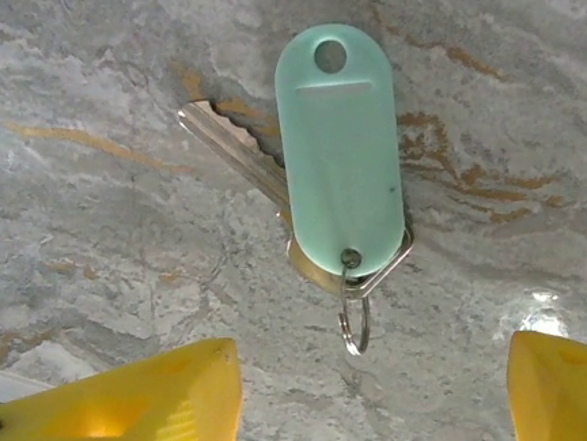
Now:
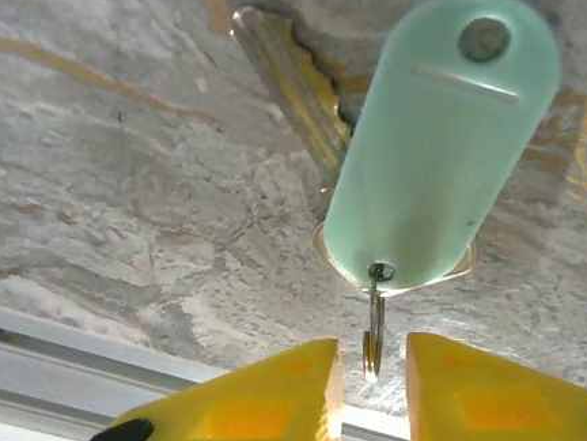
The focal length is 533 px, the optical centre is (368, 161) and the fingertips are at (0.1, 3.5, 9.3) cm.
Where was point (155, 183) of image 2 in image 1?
[156, 231]
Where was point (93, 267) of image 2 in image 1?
[107, 322]
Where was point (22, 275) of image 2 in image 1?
[52, 340]
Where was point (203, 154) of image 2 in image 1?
[188, 201]
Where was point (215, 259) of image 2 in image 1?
[201, 300]
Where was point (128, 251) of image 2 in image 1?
[135, 300]
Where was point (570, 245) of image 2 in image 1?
[468, 247]
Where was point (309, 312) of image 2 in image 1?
[279, 349]
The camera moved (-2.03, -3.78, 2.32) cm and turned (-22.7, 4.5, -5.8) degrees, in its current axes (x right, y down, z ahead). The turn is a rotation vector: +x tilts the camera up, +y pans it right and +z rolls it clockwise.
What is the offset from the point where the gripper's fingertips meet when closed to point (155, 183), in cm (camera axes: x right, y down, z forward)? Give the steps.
In image 1: (156, 231)
Lens distortion: small
Corrected for the turn = (156, 231) rotated by (22.7, -4.5, 5.8) degrees = (101, -11)
Shift in y = -11 - 183 = -194 px
Pixels from centre = -11 - 161 = -172 px
Depth = (focal length * move down - pixels from centre * move ahead) / shift = (533 * (-3.78) - (-172) * 2.32) / (-194) = (-2014.74 - (-399.04)) / (-194) = -1615.7 / (-194) = 8.3 cm
Right of the camera = (x - centre x) * depth / focal length = (155 - 368) * 8.3 / 533 = -3.3 cm
Down from the camera = (y - centre y) * depth / focal length = (183 - 161) * 8.3 / 533 = 0.3 cm
From the fingertips = (right, down, depth) - fingertips = (-3.3, 0.3, 8.3) - (0.1, 3.5, 9.3) = (-3.4, -3.2, -1.0) cm
Would closing now pinch that exact spot? no
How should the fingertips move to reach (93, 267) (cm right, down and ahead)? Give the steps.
In image 1: (107, 322)
Lens distortion: small
Corrected for the turn = (107, 322) rotated by (22.7, -4.5, 5.8) degrees = (57, 79)
Shift in y = 79 - 267 = -188 px
Pixels from centre = 79 - 161 = -82 px
Depth = (focal length * move down - pixels from centre * move ahead) / shift = (533 * (-3.78) - (-82) * 2.32) / (-188) = (-2014.74 - (-190.24)) / (-188) = -1824.5 / (-188) = 9.7 cm
Right of the camera = (x - centre x) * depth / focal length = (93 - 368) * 9.7 / 533 = -5.0 cm
Down from the camera = (y - centre y) * depth / focal length = (267 - 161) * 9.7 / 533 = 1.9 cm
From the fingertips = (right, down, depth) - fingertips = (-5.0, 1.9, 9.7) - (0.1, 3.5, 9.3) = (-5.1, -1.6, 0.4) cm
Would closing now pinch that exact spot? no
